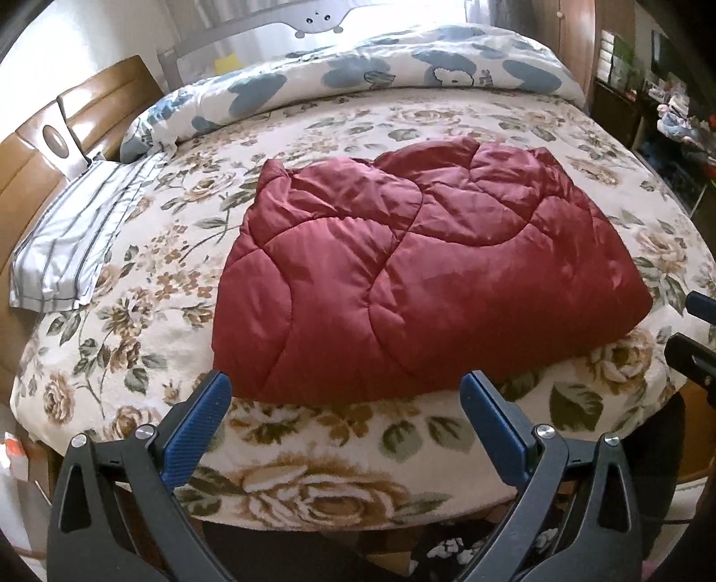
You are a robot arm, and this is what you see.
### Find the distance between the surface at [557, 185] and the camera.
Around 25.7 cm

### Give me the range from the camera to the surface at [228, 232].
Around 44.7 cm

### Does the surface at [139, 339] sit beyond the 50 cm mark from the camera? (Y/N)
N

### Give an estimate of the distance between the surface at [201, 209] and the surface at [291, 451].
Around 49.4 cm

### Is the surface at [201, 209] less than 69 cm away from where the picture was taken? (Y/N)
Y

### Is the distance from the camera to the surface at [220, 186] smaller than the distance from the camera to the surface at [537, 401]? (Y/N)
N

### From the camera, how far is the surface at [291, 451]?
Around 22.8 cm

